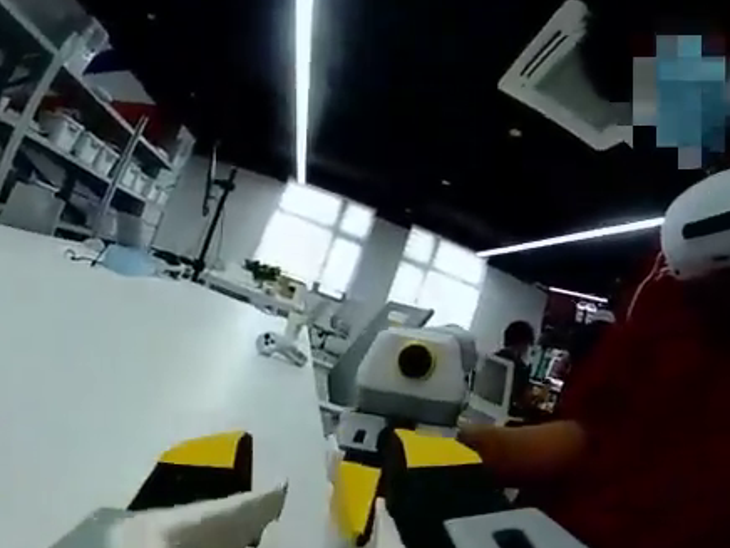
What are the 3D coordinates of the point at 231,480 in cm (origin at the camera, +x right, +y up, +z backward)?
(-3.1, -5.1, -7.2)

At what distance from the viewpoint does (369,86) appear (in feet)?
9.349

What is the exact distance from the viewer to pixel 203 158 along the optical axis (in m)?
4.937

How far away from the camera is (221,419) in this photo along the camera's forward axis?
36.7cm

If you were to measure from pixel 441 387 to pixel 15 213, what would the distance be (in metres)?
2.591

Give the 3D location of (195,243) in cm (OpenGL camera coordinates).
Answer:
(-249.9, 45.7, -479.6)

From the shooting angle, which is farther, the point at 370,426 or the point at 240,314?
the point at 240,314

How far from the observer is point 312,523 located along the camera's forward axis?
23.6 centimetres

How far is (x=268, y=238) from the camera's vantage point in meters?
5.531

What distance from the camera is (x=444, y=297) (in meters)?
5.825

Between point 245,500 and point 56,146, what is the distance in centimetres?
286.9

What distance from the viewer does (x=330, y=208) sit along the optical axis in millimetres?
5797

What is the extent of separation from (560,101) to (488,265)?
14.274 feet

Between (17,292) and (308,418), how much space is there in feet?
1.744

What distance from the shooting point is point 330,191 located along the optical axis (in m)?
5.785

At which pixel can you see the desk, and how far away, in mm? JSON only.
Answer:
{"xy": [107, 377], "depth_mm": 315}

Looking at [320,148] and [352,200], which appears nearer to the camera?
[320,148]

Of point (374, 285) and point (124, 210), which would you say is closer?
point (124, 210)
